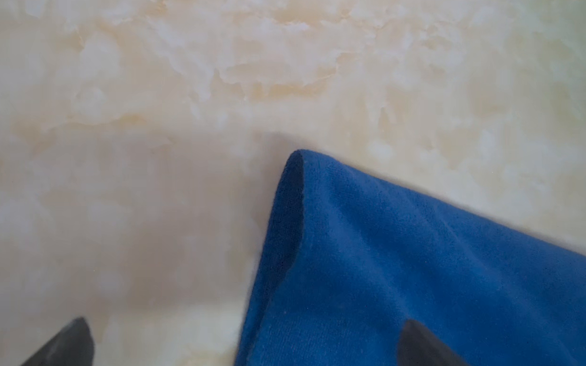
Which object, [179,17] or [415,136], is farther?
[415,136]

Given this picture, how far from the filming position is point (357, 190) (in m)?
0.19

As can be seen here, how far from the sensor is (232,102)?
0.19 meters

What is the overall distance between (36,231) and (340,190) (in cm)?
16.8

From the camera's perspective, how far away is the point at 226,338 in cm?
17.1

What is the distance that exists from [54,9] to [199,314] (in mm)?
191

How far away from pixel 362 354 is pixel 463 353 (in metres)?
0.06

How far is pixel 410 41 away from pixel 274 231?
0.520ft

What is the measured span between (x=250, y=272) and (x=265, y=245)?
0.02 metres

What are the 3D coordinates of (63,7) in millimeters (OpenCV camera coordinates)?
(-142, -101, 170)

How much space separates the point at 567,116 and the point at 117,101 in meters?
0.31

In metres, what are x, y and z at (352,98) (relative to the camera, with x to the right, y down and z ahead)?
(0.037, -0.052, 0.214)

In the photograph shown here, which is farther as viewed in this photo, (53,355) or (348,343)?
(348,343)

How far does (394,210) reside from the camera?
196mm

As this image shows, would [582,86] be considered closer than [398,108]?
No

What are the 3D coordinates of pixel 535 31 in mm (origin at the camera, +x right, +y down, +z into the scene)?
(179, -108, 264)

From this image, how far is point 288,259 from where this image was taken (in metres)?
0.18

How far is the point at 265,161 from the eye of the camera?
19.1cm

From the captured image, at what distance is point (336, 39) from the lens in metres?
0.22

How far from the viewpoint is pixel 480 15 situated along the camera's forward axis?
0.25 metres

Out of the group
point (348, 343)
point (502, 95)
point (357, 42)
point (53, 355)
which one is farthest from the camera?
point (502, 95)

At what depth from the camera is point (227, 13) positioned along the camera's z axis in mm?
199

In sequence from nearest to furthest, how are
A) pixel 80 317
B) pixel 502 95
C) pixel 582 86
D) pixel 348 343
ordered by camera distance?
1. pixel 80 317
2. pixel 348 343
3. pixel 502 95
4. pixel 582 86
